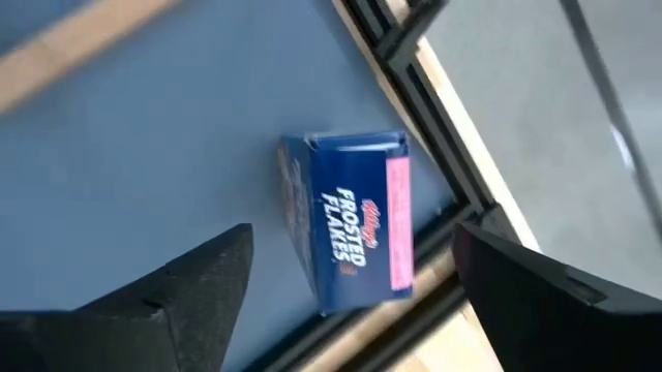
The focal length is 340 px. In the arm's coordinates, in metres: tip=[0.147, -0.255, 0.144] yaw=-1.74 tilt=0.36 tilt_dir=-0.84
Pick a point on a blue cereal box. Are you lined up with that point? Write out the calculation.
Blue cereal box: pixel (352, 219)
Spot straight below the gripper: (341, 227)
Gap right in the picture ≈ 0.005 m
Gap up in the picture ≈ 0.003 m
Picture right, in the arm's axes = (cos(yaw), sin(yaw)) = (cos(-1.74), sin(-1.74)) = (-0.168, -0.986)
Picture up, in the arm's axes = (-sin(yaw), cos(yaw)) = (0.986, -0.168)
Move = gap right × picture right + gap up × picture up = 0.005 × (-0.168, -0.986) + 0.003 × (0.986, -0.168) = (0.002, -0.005) m
Target = tip + move = (0.147, -0.255) + (0.002, -0.005) = (0.149, -0.260) m
Length of the move = √(0.002² + (-0.005)²) = 0.005 m
Lined up (within 0.02 m)? 0.005 < 0.02, so yes
